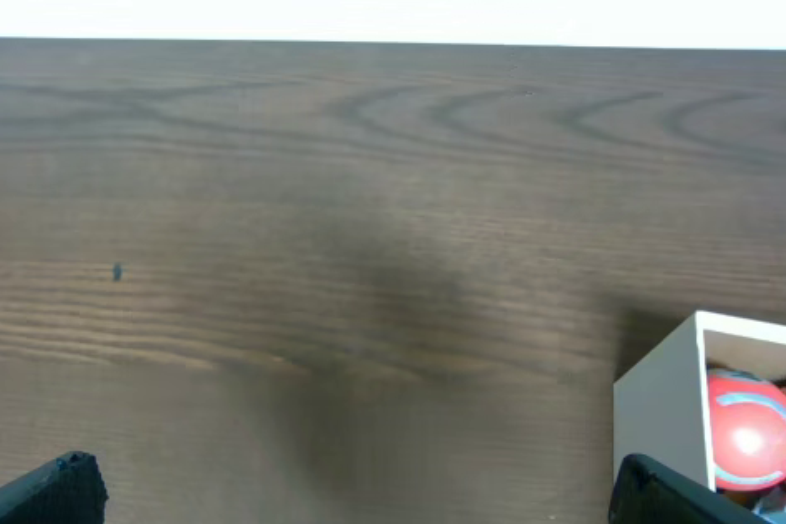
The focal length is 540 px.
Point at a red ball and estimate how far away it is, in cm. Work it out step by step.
Pixel: (755, 422)
Edges: (753, 377), (762, 487)
Size in pixels = √((762 - 753)² + (487 - 377)²) = 110 px
Real size ≈ 5.1 cm
Depth = focal length × real size / size in pixels = 540 × 5.1 / 110 = 25.0 cm
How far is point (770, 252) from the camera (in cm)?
39.7
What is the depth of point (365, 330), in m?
0.374
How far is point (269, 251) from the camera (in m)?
0.409
